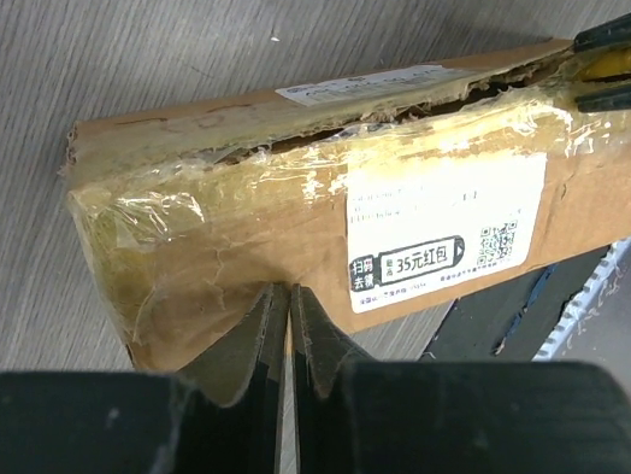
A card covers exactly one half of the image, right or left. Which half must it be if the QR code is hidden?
Right.
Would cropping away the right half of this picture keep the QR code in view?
No.
